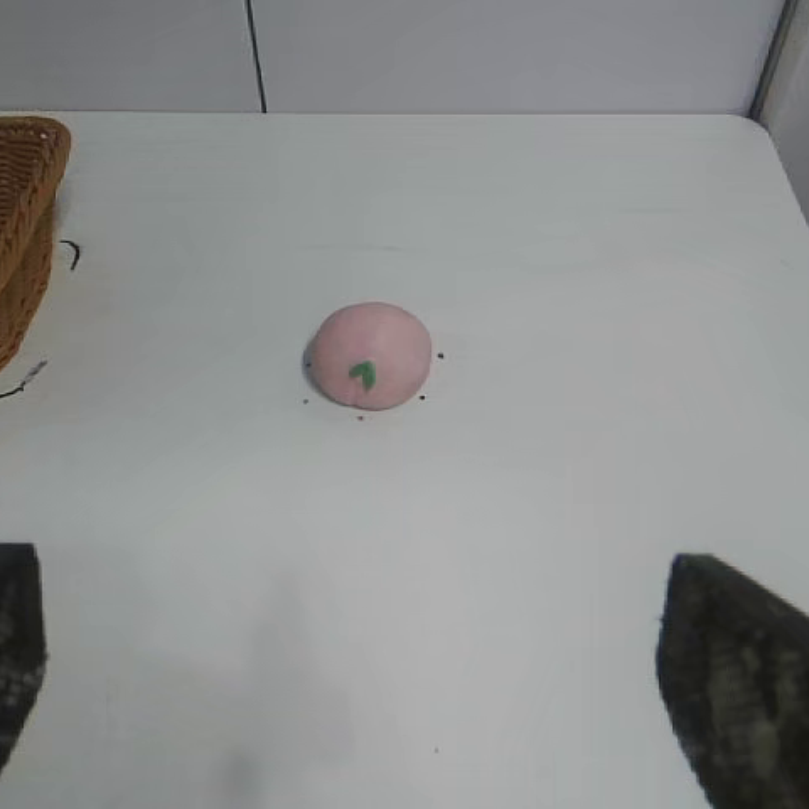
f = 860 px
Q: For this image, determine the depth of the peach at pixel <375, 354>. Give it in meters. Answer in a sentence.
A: The camera is separated from the peach at pixel <375, 354> by 0.461 m.
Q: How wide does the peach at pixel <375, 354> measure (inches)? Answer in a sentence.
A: The width of the peach at pixel <375, 354> is 2.6 in.
